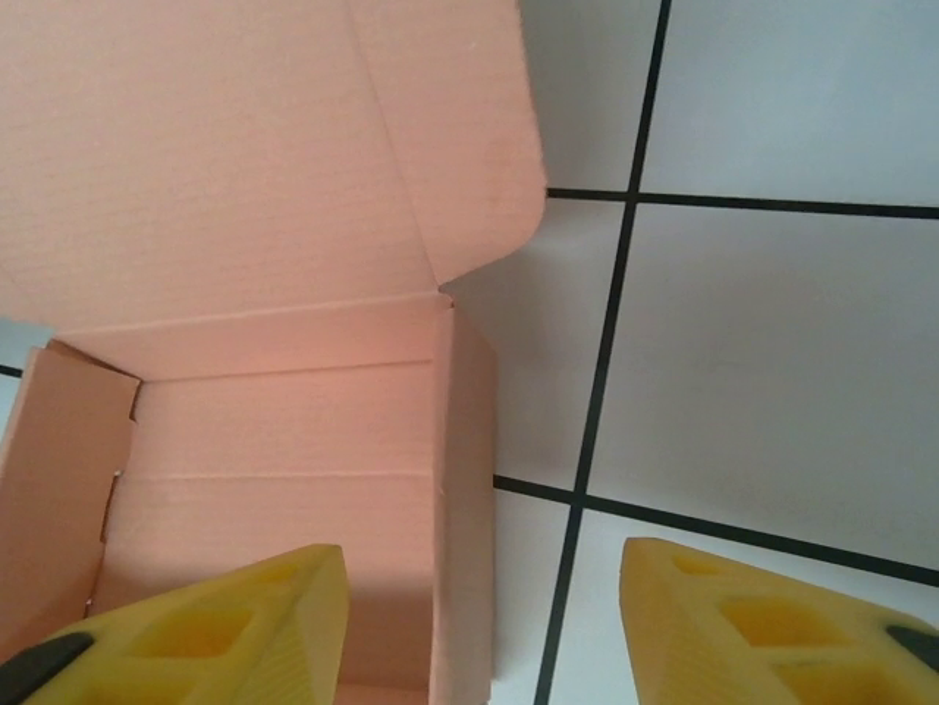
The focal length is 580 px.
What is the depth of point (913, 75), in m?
0.18
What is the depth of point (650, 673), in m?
0.08
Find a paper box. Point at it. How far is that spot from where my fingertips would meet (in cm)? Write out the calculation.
Where the fingertips would meet: at (481, 572), depth ≈ 9.3 cm
Paper box: at (245, 184), depth ≈ 13.5 cm
Ahead = object depth − fingertip depth = 13.5 − 9.3 = 4.2 cm
Right of the fingertips ≈ -5.4 cm
Down from the fingertips ≈ -7.5 cm
Distance = √(ahead² + right² + down²) = √(4.2² + (-5.4)² + (-7.5)²) = 10.2 cm
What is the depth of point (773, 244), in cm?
17.5
